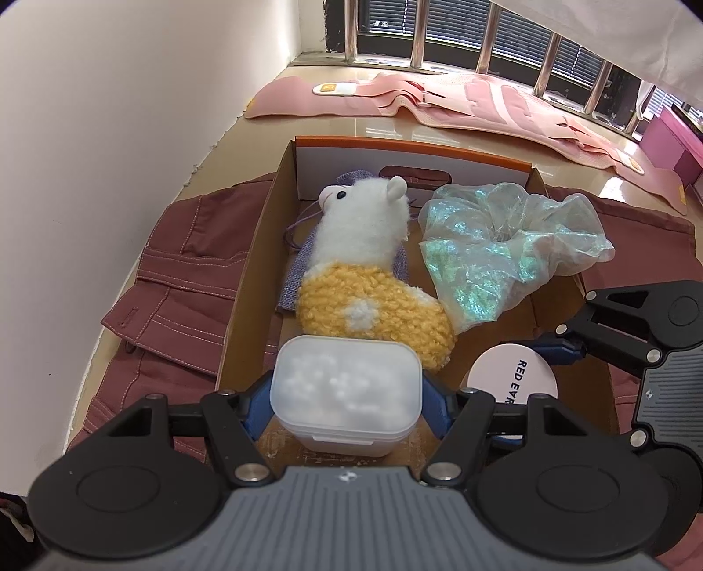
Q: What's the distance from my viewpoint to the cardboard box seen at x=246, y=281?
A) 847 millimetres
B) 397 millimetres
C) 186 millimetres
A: C
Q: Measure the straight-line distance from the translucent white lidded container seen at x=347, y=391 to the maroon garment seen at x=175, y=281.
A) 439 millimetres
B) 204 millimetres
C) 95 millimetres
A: B
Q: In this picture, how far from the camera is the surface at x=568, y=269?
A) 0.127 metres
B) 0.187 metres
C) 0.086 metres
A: B
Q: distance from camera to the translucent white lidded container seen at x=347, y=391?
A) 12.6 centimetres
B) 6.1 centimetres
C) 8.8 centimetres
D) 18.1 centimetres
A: A
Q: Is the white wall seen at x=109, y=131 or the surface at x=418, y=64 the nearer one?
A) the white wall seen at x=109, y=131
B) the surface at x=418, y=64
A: A
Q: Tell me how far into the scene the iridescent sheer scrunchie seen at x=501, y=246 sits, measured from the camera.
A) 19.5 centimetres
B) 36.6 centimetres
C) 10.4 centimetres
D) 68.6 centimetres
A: A
